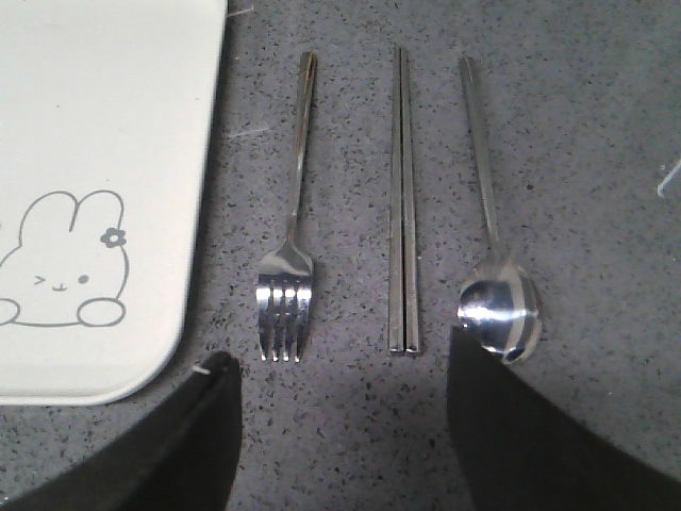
1. Which of the spot at pixel [597, 166] and the spot at pixel [410, 439] is the camera farther from? Answer in JSON.
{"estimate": "spot at pixel [597, 166]"}
2. Which of the spot at pixel [279, 340] and the spot at pixel [311, 155] is the camera farther from? Answer in JSON.
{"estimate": "spot at pixel [311, 155]"}
3. Which of the spot at pixel [396, 93] and the spot at pixel [668, 267] is the camera farther from? Answer in JSON.
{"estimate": "spot at pixel [396, 93]"}
4. Tell me the distance from the camera to the spot at pixel [640, 494]. In inches, please. Answer in JSON.
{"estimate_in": 2.4}
5. Find the distance between the spot at pixel [311, 155] and the spot at pixel [410, 439]. In inches, please. Answer in JSON.
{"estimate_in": 5.8}
6. what is distance between the spot at pixel [396, 93] and the spot at pixel [597, 166]
In inches, please. Answer in JSON.
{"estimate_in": 4.5}
